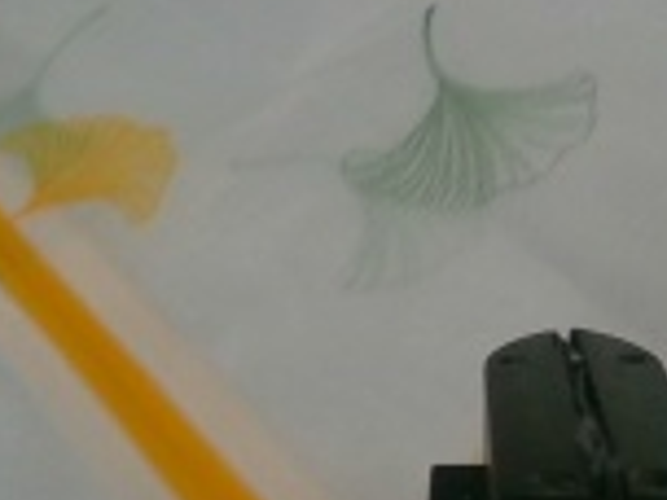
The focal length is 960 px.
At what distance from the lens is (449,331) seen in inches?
7.02

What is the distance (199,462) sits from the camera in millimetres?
177

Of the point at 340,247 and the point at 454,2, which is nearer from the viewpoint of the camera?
the point at 340,247

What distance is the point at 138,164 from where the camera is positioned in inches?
9.09

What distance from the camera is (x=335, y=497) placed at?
0.538 feet

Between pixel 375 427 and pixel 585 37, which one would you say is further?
pixel 585 37

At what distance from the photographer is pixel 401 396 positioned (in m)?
0.173

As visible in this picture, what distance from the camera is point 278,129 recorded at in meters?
0.225

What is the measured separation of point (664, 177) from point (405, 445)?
74mm

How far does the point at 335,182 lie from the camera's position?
21.0 cm

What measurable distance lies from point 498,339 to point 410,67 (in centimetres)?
7.8

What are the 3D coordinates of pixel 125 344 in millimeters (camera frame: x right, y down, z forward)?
(-41, 19, 199)

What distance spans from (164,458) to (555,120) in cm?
10.4

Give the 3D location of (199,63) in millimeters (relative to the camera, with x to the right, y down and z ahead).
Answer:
(-31, -45, 247)

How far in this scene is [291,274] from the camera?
0.650 feet

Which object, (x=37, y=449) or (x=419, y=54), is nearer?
(x=37, y=449)

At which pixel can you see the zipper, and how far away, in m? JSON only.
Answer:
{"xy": [63, 313], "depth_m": 0.209}

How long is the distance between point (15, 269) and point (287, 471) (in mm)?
85
